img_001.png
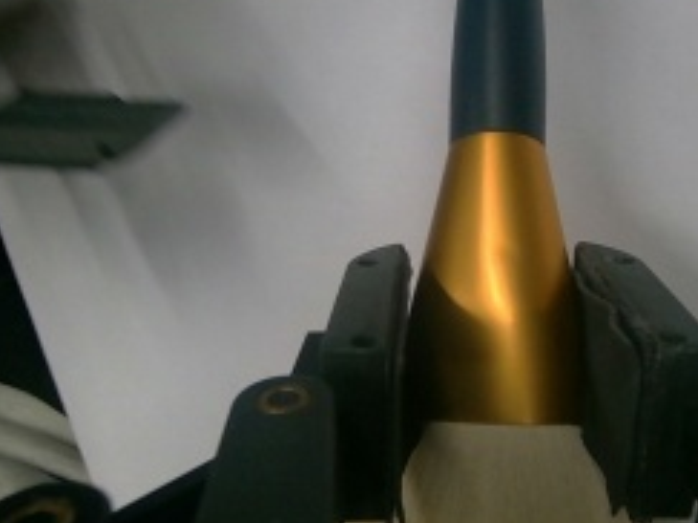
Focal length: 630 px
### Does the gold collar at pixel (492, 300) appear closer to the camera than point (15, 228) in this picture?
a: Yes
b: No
a

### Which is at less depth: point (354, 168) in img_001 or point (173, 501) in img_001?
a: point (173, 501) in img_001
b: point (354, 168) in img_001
a

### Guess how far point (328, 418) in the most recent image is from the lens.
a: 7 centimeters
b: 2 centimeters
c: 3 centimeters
a

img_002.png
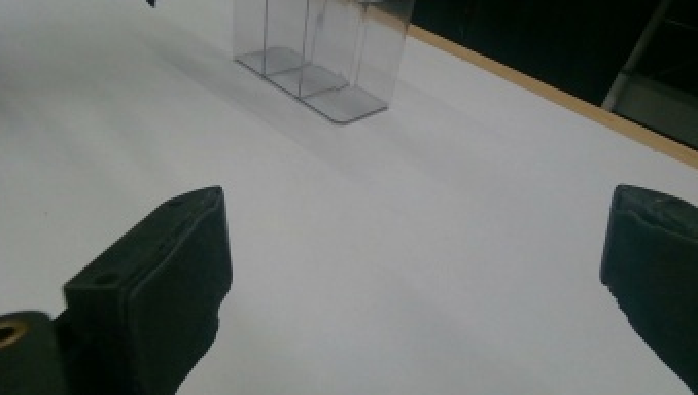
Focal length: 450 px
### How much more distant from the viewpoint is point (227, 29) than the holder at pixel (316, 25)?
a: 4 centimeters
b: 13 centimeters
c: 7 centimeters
b

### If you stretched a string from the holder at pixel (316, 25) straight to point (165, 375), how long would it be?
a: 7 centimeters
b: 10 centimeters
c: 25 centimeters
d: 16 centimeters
c

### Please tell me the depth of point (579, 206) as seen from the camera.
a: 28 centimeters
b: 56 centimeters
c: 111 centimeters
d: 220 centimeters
a

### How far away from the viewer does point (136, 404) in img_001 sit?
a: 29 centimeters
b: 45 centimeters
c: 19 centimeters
c

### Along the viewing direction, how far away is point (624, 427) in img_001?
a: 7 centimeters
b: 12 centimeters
a

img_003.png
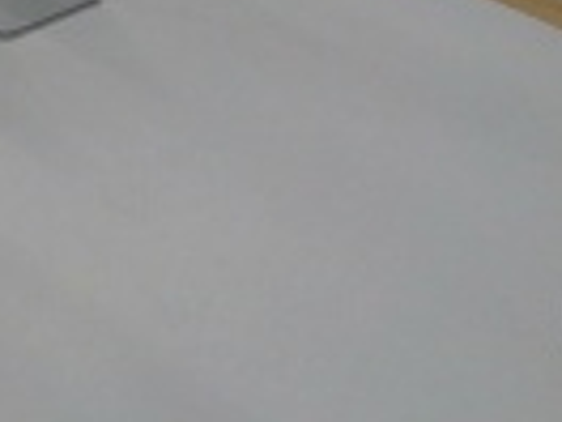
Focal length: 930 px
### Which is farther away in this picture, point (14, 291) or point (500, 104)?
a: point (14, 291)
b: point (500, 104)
b

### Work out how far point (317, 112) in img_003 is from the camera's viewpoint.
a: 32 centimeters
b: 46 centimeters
a

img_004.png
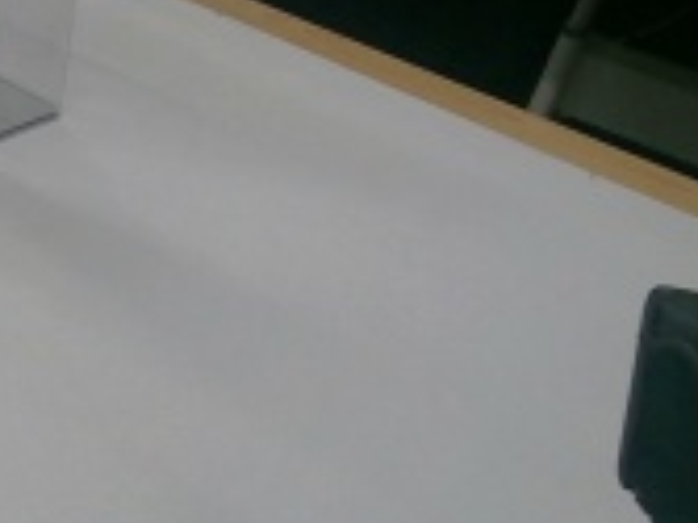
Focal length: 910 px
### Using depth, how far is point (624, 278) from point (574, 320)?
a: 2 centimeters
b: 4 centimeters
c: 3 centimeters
b

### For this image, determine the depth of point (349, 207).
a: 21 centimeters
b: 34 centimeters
b

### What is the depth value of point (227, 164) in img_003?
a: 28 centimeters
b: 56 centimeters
a

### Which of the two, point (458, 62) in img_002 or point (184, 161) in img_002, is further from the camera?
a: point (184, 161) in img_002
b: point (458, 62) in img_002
b

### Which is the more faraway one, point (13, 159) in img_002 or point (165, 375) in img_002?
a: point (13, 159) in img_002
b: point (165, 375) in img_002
a

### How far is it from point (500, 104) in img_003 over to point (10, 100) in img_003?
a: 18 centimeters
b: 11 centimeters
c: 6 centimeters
a

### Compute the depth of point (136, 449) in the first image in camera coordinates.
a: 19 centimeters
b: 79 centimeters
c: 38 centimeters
a

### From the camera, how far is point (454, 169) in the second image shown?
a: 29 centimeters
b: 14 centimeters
a

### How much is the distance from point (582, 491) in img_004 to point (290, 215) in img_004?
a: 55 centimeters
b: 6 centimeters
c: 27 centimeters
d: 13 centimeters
d

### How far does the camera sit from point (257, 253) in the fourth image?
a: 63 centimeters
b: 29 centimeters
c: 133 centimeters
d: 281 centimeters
b

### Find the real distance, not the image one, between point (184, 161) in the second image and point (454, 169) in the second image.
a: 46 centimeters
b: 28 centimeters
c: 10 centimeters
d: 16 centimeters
d

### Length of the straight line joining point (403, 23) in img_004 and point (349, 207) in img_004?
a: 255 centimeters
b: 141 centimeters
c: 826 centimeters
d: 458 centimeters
b

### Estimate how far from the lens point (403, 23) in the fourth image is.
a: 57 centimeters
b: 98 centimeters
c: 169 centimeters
c

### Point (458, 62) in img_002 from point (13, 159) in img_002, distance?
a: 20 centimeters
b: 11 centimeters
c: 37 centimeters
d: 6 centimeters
c

